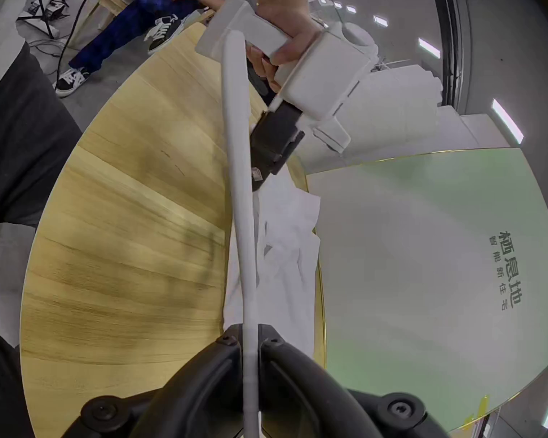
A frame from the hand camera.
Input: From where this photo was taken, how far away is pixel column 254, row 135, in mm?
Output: 210
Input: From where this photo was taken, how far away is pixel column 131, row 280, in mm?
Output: 126
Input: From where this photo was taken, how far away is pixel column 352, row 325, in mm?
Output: 597
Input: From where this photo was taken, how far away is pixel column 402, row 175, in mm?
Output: 747
